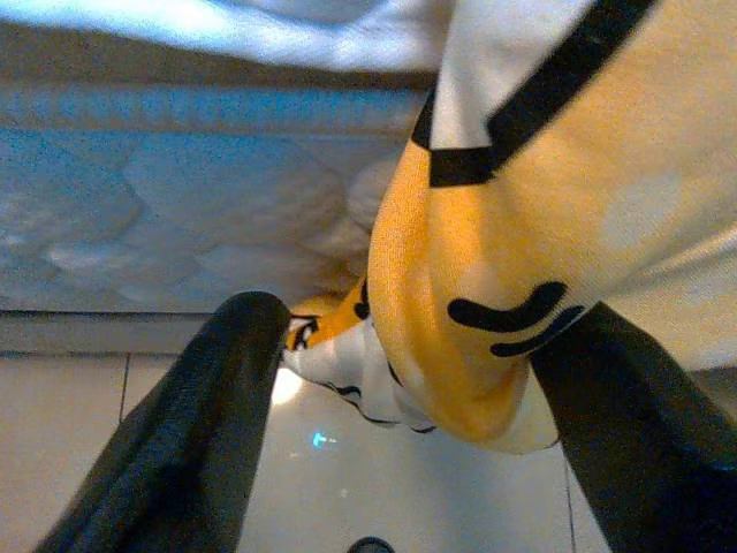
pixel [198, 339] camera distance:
7.9cm
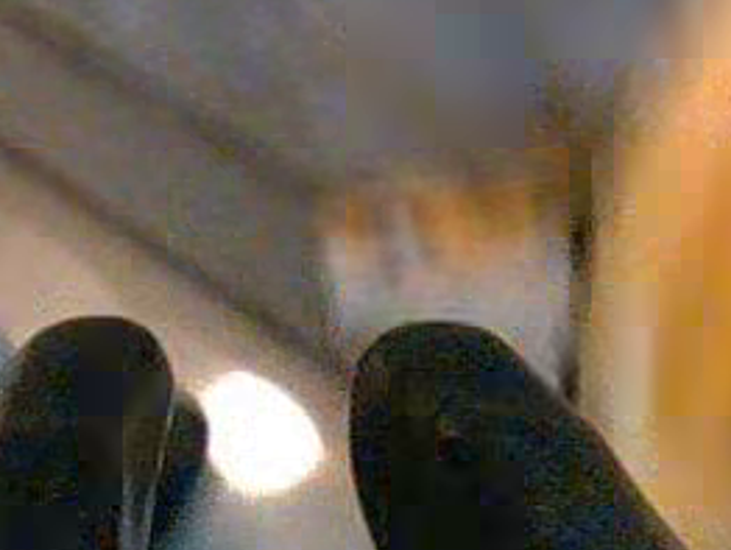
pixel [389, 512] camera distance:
9.4cm
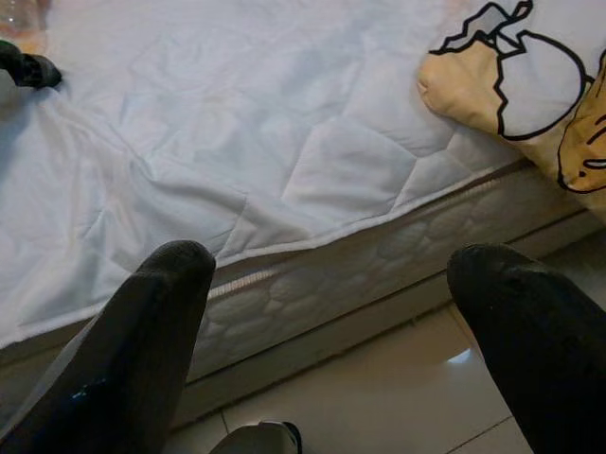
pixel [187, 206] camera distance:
32.9cm
